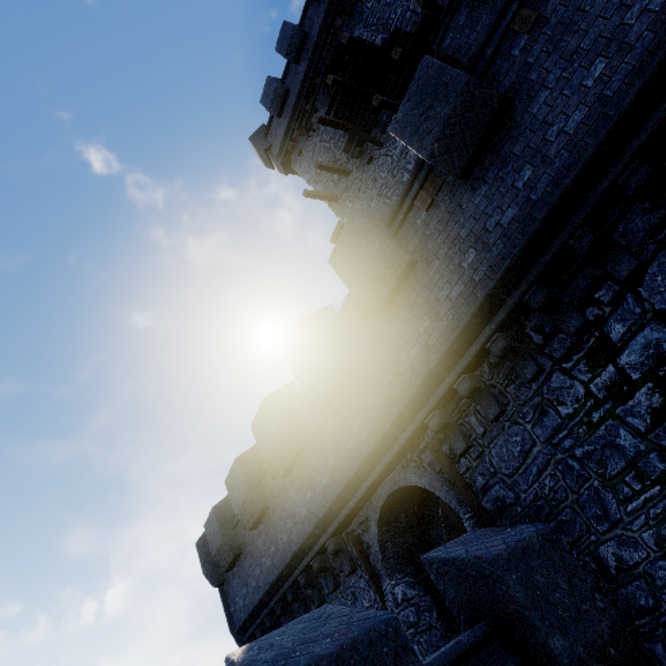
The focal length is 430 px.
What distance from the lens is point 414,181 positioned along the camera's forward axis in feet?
26.8

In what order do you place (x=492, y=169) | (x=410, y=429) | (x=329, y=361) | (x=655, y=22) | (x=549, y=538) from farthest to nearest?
(x=329, y=361)
(x=410, y=429)
(x=492, y=169)
(x=549, y=538)
(x=655, y=22)

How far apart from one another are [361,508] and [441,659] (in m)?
5.64

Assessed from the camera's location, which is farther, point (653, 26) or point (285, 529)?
point (285, 529)

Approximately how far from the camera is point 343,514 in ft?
34.3

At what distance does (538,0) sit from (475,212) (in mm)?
3088

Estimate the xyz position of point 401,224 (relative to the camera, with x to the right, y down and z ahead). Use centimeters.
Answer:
(134, -214, 834)

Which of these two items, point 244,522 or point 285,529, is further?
point 244,522

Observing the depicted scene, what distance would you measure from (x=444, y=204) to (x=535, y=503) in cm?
514

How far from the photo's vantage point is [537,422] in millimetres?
6989

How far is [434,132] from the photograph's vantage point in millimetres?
6984

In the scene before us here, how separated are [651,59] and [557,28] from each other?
1.45 meters

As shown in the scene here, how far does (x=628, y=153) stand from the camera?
5350 mm

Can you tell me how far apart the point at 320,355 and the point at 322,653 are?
6321mm

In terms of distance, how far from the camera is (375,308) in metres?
8.68

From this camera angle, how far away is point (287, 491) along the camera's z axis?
12368 millimetres

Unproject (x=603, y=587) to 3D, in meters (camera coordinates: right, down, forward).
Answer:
(3.78, 3.53, 6.39)

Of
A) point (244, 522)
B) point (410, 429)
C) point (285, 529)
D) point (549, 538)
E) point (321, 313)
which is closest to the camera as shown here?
point (549, 538)

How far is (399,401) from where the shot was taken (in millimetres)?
8702

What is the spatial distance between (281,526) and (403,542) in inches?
155

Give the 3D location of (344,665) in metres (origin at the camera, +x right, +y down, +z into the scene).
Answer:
(0.10, 2.91, 4.03)

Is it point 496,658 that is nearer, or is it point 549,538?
point 496,658

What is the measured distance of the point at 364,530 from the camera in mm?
10516
